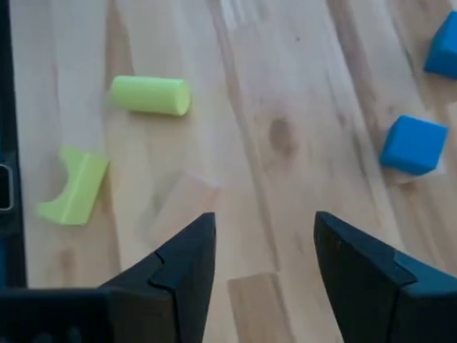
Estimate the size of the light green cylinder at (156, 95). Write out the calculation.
Physical size ≈ 6.8 cm
Opposite edges: (111, 92), (191, 98)
Apparent size = sqrt((191 - 111)^2 + (98 - 92)^2) = 80 px
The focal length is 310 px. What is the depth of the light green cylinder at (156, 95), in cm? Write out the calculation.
Depth = focal length * physical size / apparent size = 310 * 6.8 / 80 = 26.4 cm
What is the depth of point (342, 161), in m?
0.236
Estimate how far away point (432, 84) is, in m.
0.232
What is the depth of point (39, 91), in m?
0.307
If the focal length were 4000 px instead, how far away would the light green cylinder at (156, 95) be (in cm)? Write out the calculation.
Depth = focal length * physical size / apparent size = 4000 * 6.8 / 80 = 340.0 cm
